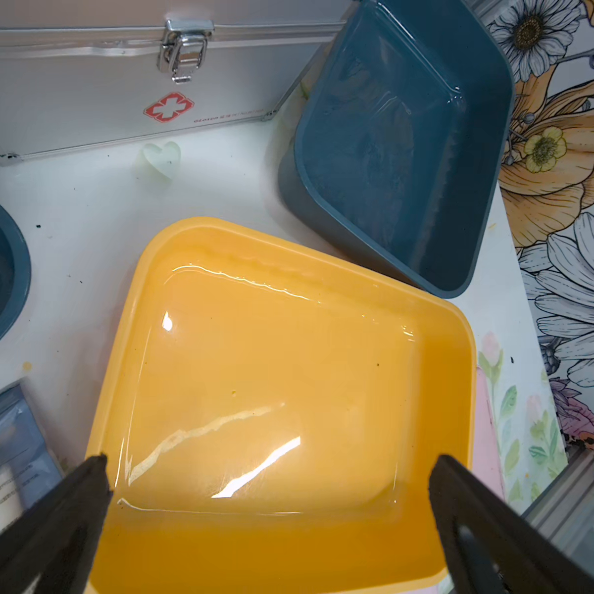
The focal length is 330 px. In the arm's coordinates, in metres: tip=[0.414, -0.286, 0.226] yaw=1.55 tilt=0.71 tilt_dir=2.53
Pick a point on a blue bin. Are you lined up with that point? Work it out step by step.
Blue bin: pixel (390, 162)
Spot straight below the gripper: (168, 374)
Gap right in the picture ≈ 0.275 m
Gap up in the picture ≈ 0.236 m
Picture right, in the arm's axes = (cos(yaw), sin(yaw)) = (cos(1.55), sin(1.55)) = (0.021, 1.000)
Picture up, in the arm's axes = (-sin(yaw), cos(yaw)) = (-1.000, 0.021)
Move = gap right × picture right + gap up × picture up = 0.275 × (0.021, 1.000) + 0.236 × (-1.000, 0.021) = (-0.230, 0.280) m
New position = tip + move = (0.414, -0.286) + (-0.230, 0.280) = (0.184, -0.006) m
Distance to move = √((-0.230)² + 0.280²) = 0.362 m
Lined up (within 0.02 m)? 0.362 ≥ 0.02, so no
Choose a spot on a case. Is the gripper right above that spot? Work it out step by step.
Case: pixel (61, 75)
Spot straight below the gripper: (168, 374)
Gap right in the picture ≈ -0.076 m
Gap up in the picture ≈ 0.173 m
Picture right, in the arm's axes = (cos(yaw), sin(yaw)) = (cos(1.55), sin(1.55)) = (0.021, 1.000)
Picture up, in the arm's axes = (-sin(yaw), cos(yaw)) = (-1.000, 0.021)
Move = gap right × picture right + gap up × picture up = -0.076 × (0.021, 1.000) + 0.173 × (-1.000, 0.021) = (-0.175, -0.072) m
New position = tip + move = (0.414, -0.286) + (-0.175, -0.072) = (0.239, -0.358) m
Distance to move = √((-0.175)² + (-0.072)²) = 0.189 m
Lined up (within 0.02 m)? 0.189 ≥ 0.02, so no
